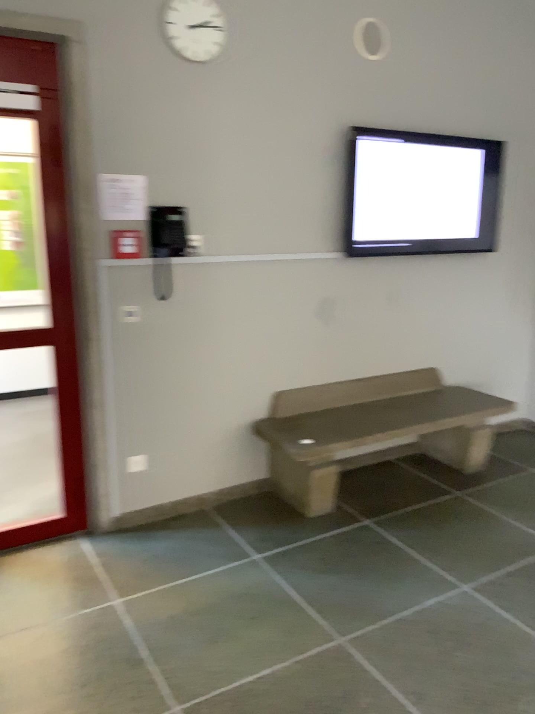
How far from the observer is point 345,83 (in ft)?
11.2

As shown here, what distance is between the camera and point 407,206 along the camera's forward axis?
3.73 metres

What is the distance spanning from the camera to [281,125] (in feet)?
10.7

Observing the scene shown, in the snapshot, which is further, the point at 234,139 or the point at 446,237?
the point at 446,237

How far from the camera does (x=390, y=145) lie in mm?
3566

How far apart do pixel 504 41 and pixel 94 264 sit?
123 inches

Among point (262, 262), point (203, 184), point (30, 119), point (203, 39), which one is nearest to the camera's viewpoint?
point (30, 119)

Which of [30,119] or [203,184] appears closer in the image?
[30,119]

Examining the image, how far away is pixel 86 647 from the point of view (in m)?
2.28

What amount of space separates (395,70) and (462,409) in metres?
2.12

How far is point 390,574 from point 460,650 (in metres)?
0.52

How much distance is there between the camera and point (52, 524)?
3.11m

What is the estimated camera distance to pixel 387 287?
12.8ft

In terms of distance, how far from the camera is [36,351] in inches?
115

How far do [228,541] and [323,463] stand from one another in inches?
25.5

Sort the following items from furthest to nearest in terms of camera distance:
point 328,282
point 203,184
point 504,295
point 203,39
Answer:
point 504,295 → point 328,282 → point 203,184 → point 203,39

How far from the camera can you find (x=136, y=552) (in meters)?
2.94

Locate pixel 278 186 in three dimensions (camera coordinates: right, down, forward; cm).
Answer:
(7, -91, 334)

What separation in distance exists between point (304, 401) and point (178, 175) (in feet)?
4.95

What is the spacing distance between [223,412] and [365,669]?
161 centimetres

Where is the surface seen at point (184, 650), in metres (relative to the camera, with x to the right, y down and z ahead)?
(-0.31, 1.14, 2.27)

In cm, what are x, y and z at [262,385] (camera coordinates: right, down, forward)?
(-3, 21, 355)

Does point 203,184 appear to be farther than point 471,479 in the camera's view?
No
